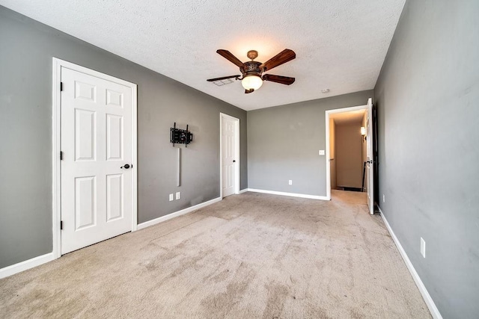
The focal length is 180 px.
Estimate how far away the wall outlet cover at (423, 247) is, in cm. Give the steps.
Endpoints: (423, 238), (423, 257)
Real span ≈ 14.5 cm
Span in the image = 257 - 238 = 19 px
Distance = focal length · real span / span in the image = 180 · 14.5 / 19 = 137.4 cm
